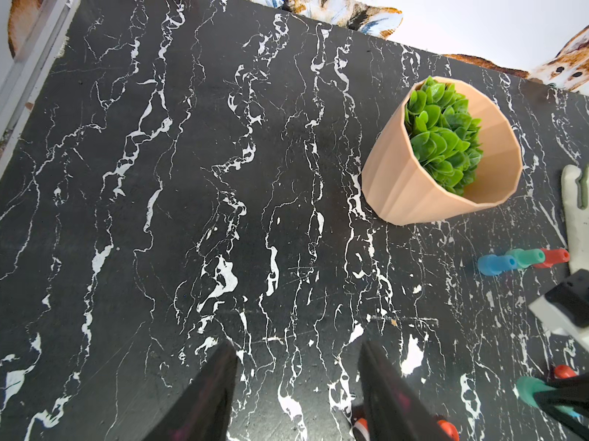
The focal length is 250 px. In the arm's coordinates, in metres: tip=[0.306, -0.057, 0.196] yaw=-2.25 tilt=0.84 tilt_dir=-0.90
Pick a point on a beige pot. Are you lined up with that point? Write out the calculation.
Beige pot: at (405, 196)
Where the gripper would land if lowered straight down: (260, 327)
Gap right in the image ≈ 0.133 m
Gap up in the image ≈ 0.117 m
Image right, in the arm's axes = (cos(yaw), sin(yaw)) = (cos(-2.25), sin(-2.25)) = (-0.628, -0.778)
Image up, in the arm's axes = (-sin(yaw), cos(yaw)) = (0.778, -0.628)
Move = gap right * image right + gap up * image up = 0.133 * (-0.628, -0.778) + 0.117 * (0.778, -0.628) = (0.008, -0.177) m
Target = tip + move = (0.306, -0.057) + (0.008, -0.177) = (0.314, -0.234) m
Length of the move = sqrt(0.008^2 + (-0.177)^2) = 0.177 m
Lined up (within 0.02 m)? 0.177 >= 0.02, so no
